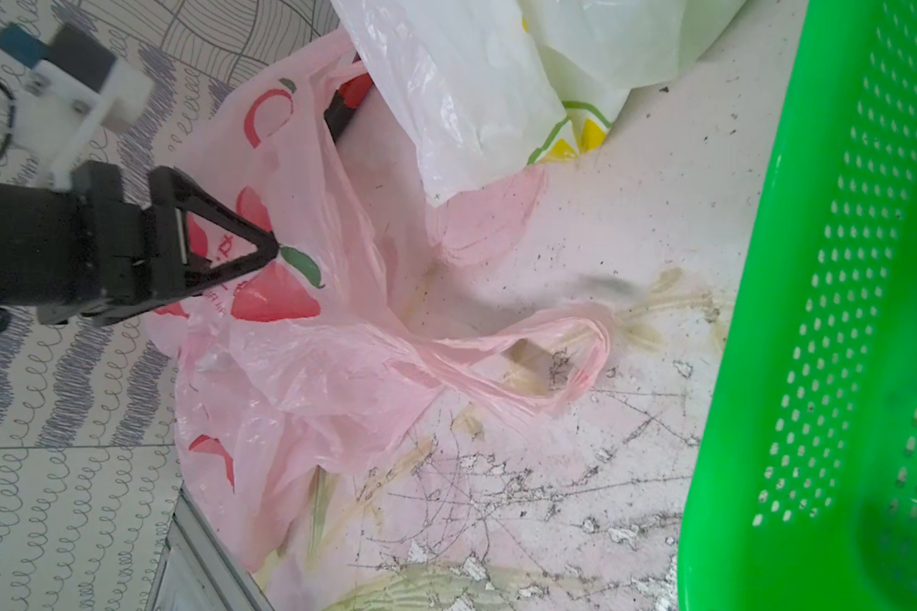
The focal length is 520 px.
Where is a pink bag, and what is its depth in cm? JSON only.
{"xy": [310, 379], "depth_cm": 32.4}
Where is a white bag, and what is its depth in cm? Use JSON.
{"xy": [516, 8], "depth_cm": 21.1}
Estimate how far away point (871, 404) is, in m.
0.211
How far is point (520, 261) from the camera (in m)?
0.337
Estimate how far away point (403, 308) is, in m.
0.401
